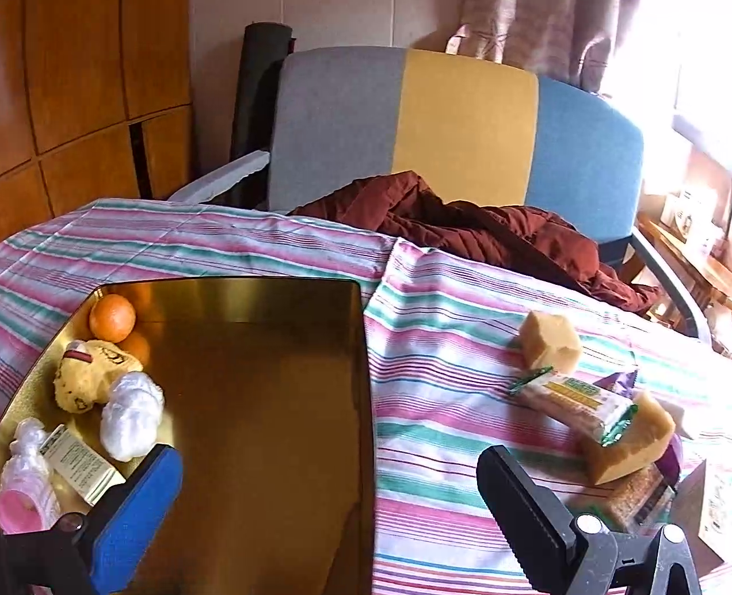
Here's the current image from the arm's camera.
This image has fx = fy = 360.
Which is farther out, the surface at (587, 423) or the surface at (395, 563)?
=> The surface at (587, 423).
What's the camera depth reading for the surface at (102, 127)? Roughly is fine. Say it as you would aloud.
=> Seventy-nine centimetres.
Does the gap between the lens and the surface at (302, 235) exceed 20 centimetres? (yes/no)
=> Yes.
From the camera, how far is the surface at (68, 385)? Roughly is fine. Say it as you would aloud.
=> Nineteen centimetres.
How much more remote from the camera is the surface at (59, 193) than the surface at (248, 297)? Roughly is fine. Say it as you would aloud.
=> Thirty-eight centimetres.
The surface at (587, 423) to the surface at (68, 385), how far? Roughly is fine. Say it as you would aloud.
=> Forty centimetres.
